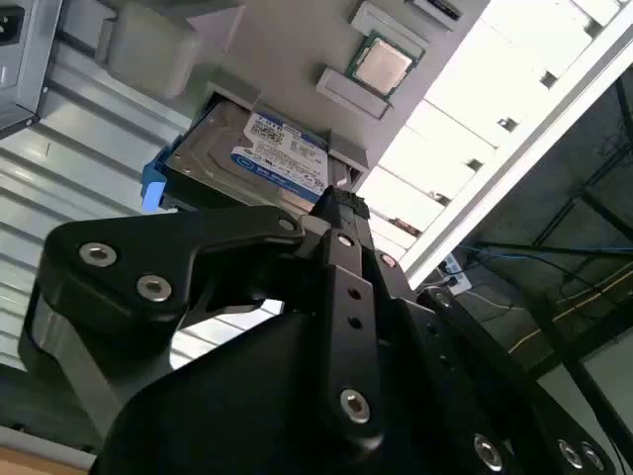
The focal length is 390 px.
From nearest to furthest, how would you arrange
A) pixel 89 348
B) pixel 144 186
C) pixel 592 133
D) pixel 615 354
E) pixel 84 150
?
pixel 89 348, pixel 144 186, pixel 84 150, pixel 592 133, pixel 615 354

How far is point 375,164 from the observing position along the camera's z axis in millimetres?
324

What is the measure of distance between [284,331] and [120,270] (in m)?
0.03

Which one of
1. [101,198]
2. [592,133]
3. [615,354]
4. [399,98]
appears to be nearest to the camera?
[399,98]

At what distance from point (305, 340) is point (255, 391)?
0.02 metres

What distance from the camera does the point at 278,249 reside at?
106 mm

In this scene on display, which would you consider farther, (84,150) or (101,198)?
(101,198)

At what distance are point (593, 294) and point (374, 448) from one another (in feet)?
5.61

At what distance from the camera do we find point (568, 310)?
57.74 inches

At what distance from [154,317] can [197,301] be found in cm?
2.7

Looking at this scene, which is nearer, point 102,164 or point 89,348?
point 89,348

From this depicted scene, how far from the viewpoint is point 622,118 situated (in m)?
1.10

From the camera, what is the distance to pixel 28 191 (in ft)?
1.16

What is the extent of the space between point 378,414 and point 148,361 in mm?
42

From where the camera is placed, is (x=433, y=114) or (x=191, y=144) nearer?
(x=191, y=144)

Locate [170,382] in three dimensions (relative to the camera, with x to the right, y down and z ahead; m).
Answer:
(-0.023, 0.023, 0.062)

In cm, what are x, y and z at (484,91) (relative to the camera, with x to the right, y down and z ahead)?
(13.0, -11.0, 29.8)

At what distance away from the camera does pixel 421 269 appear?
0.39 meters

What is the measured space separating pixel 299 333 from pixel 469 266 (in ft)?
4.61

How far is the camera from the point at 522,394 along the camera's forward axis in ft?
0.29

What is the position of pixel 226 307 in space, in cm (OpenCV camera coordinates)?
(-2.3, 1.9, 10.4)

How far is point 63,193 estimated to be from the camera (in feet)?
1.16

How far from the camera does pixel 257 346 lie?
7.6 centimetres
